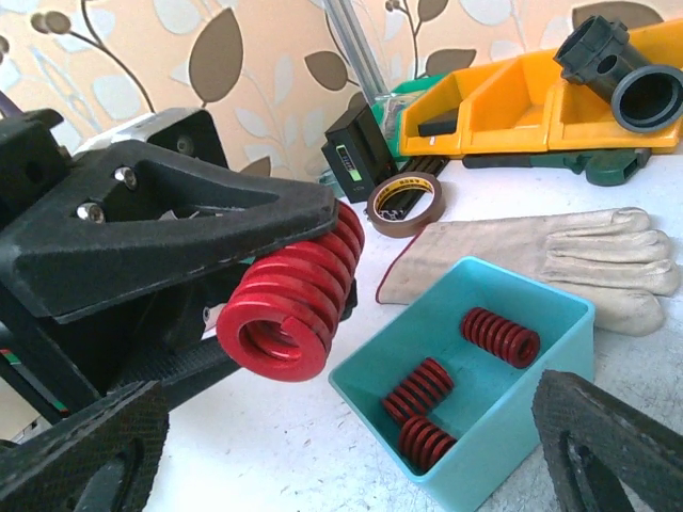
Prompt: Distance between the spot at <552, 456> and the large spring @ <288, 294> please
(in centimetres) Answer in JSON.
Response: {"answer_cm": 6.8}

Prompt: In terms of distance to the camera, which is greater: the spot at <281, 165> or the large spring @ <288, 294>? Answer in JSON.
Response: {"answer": "spot at <281, 165>"}

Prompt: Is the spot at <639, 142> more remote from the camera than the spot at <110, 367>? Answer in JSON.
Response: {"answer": true}

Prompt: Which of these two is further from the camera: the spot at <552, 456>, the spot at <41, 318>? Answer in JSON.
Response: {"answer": "spot at <41, 318>"}

